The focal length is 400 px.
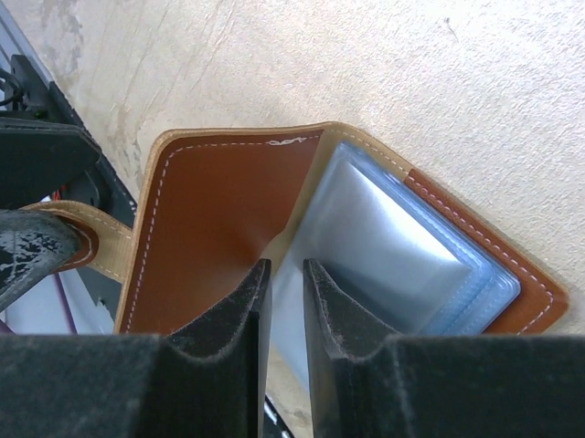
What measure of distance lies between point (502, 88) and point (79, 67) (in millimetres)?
295

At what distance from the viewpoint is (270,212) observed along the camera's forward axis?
0.472ft

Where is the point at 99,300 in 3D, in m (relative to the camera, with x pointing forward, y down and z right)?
(0.331, 0.069, -0.163)

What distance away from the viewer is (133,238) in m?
0.112

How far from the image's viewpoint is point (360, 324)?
8.4 centimetres

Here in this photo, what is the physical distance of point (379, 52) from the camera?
13.0 cm

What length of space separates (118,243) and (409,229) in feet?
0.295

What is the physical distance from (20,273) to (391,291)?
109mm

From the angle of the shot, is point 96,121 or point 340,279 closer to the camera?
point 340,279

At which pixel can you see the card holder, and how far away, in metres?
(207,210), 0.122 metres

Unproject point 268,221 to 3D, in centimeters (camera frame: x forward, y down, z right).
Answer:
(14.6, 0.1, -0.9)

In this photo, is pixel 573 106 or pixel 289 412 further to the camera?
pixel 289 412

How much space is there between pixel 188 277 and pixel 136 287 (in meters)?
0.019

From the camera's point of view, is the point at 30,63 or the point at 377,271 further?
the point at 30,63

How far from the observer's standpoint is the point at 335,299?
3.96 inches

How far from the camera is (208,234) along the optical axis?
0.128m

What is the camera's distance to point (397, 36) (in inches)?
4.91

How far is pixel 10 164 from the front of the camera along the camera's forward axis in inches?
5.26
